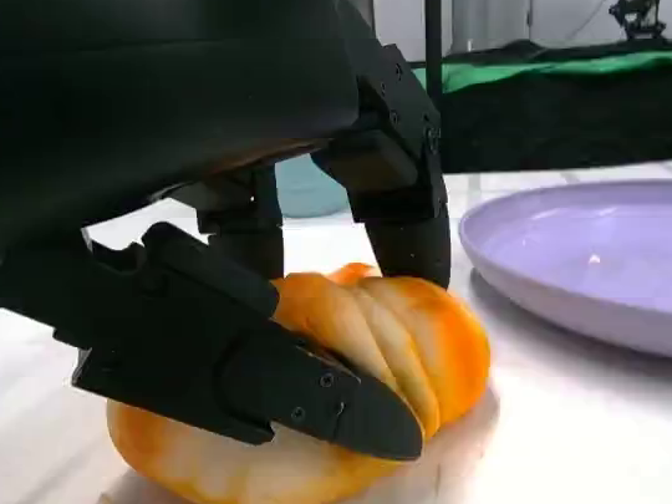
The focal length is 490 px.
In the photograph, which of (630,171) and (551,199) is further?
(630,171)

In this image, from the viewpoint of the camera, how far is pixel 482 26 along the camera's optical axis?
70.71 inches

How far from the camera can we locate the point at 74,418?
17.1 centimetres

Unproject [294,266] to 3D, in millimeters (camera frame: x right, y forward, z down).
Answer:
(-24, 291, 9)

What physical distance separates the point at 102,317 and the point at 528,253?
0.221m

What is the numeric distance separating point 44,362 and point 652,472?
0.226 meters

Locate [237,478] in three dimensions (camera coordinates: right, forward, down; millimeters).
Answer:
(-22, 110, 51)

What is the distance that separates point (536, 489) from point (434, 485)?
2.5cm

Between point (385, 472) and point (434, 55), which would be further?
point (434, 55)

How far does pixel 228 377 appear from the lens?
0.288 ft

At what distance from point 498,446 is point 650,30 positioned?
1310 mm

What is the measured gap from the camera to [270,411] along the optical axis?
92mm

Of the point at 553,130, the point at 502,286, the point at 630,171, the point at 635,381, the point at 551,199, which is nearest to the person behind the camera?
the point at 635,381

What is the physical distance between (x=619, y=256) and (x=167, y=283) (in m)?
0.234

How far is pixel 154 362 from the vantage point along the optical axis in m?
0.082

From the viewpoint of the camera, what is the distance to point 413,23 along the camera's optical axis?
67.09 inches

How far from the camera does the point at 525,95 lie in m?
0.718

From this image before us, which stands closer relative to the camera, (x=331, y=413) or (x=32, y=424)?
(x=331, y=413)

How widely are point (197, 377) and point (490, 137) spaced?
740 millimetres

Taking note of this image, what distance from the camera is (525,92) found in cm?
71.7

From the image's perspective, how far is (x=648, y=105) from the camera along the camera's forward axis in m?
0.672

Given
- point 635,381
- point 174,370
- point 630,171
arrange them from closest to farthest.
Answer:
point 174,370, point 635,381, point 630,171

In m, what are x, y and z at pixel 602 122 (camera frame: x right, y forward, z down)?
(0.393, 0.697, -0.192)
